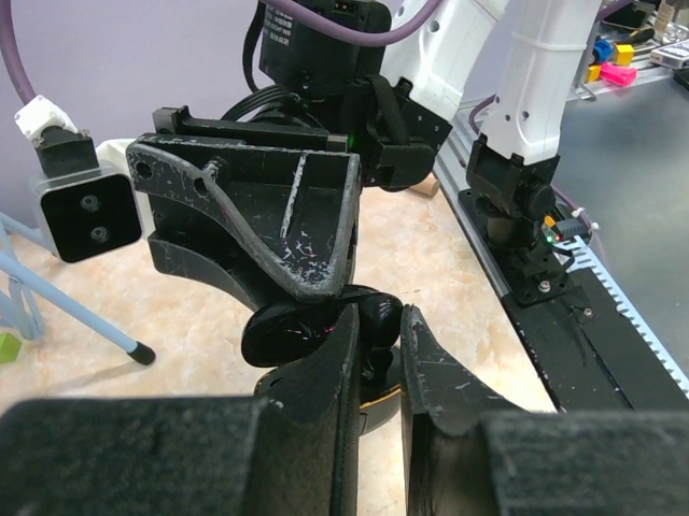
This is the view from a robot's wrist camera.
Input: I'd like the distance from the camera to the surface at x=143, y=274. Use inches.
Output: 24.9 inches or so.
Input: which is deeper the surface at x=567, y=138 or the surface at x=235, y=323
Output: The surface at x=567, y=138.
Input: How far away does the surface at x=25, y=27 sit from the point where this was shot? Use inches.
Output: It's about 22.7 inches away.
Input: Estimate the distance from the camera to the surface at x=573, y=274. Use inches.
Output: Around 20.5 inches.
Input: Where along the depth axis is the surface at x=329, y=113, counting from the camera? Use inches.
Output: 11.6 inches, roughly.
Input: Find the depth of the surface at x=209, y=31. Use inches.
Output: I'd say 24.2 inches.
